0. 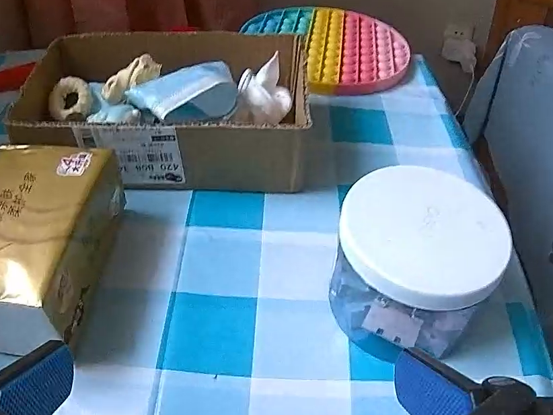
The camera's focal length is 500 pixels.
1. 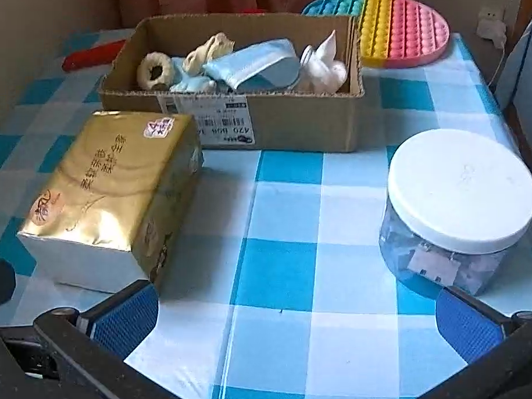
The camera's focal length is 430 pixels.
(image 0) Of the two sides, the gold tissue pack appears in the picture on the left.
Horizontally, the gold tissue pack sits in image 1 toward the left.
